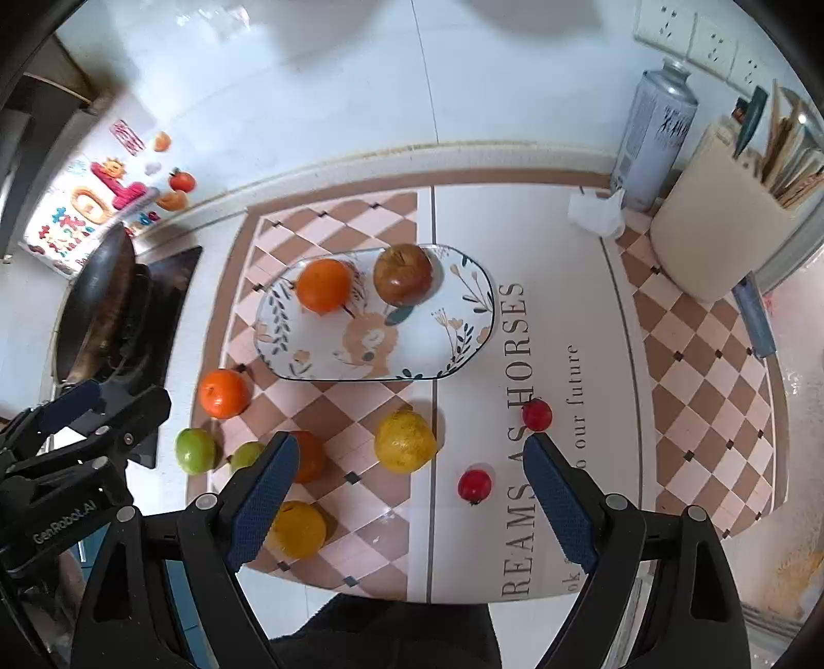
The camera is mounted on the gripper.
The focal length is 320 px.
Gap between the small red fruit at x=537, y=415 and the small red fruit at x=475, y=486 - 2 in
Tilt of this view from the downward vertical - 24 deg
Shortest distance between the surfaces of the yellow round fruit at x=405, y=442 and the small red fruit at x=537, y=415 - 3 in
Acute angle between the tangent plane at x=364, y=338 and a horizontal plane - 2 deg
